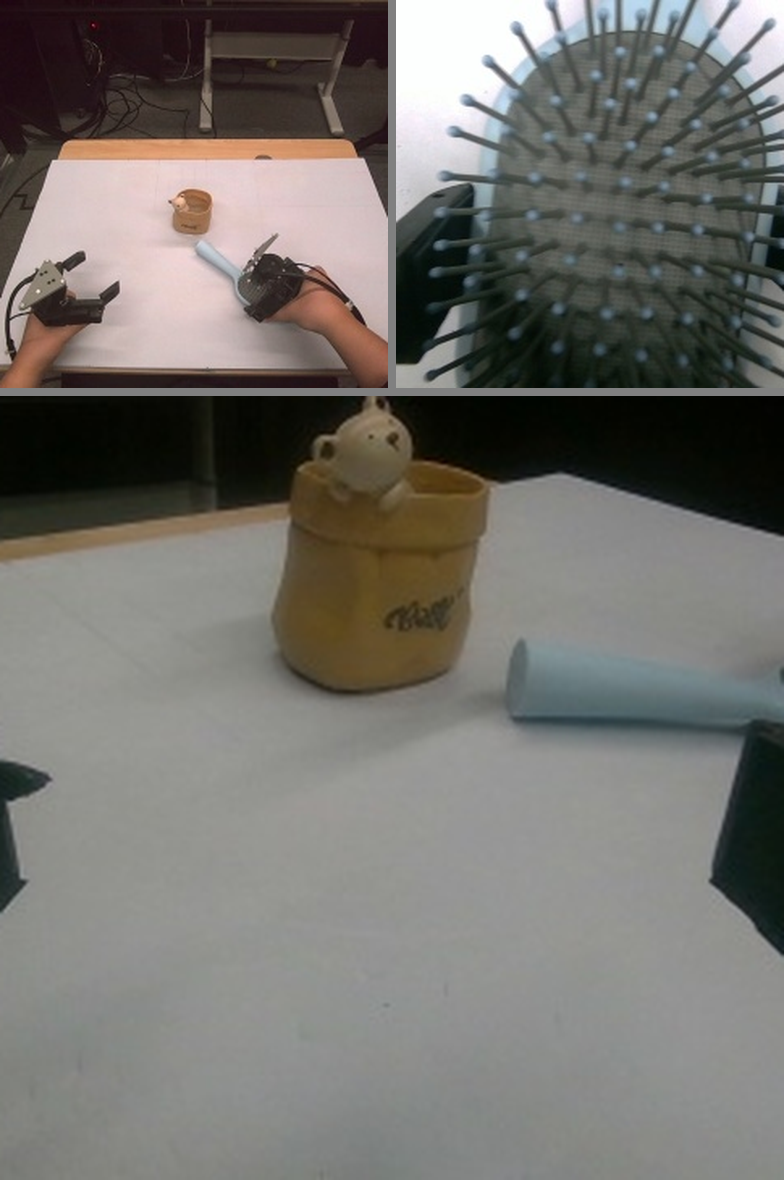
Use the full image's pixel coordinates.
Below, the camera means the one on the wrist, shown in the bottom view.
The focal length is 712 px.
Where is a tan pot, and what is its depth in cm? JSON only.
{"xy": [380, 577], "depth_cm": 37.1}
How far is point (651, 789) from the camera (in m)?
0.343
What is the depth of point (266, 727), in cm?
36.3
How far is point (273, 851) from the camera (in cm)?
28.8
